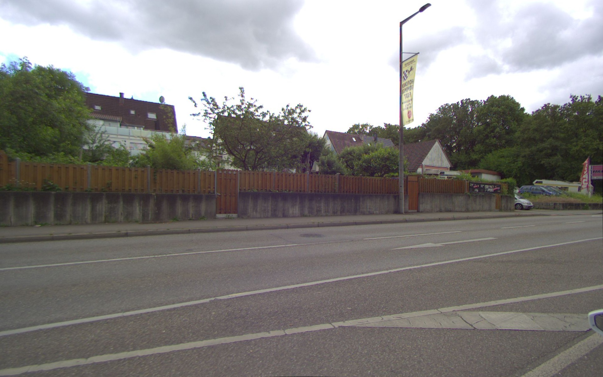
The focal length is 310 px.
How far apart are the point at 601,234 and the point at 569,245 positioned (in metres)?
4.07

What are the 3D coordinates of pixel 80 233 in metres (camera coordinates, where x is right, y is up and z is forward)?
(-6.01, -1.10, 8.32)

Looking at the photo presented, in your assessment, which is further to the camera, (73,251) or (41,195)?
(41,195)

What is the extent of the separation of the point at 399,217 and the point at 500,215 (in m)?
8.57

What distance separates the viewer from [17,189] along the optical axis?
9773mm

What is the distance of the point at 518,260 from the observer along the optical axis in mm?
6674

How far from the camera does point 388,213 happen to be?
54.1ft

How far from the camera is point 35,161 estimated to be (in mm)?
10193

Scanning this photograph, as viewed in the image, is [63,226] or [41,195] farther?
[41,195]

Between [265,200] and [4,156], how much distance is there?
8997mm

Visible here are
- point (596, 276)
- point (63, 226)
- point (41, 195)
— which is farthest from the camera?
point (41, 195)

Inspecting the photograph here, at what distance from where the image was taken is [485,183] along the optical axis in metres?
24.2

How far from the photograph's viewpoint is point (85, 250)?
22.2 feet

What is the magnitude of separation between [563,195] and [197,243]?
35441 mm

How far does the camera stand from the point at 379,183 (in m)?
18.2

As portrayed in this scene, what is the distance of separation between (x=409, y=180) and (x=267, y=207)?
9.95 meters

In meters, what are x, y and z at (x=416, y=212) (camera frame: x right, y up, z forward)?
(6.51, -1.19, 17.83)

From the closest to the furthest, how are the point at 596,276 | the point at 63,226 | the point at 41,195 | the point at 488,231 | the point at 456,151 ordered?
the point at 596,276 → the point at 63,226 → the point at 41,195 → the point at 488,231 → the point at 456,151

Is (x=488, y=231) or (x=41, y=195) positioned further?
(x=488, y=231)

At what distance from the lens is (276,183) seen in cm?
1484

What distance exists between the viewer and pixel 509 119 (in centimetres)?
6032

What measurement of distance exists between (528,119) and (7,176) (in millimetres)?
67808

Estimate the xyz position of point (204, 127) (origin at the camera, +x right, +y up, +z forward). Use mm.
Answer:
(-6559, 4062, 20486)
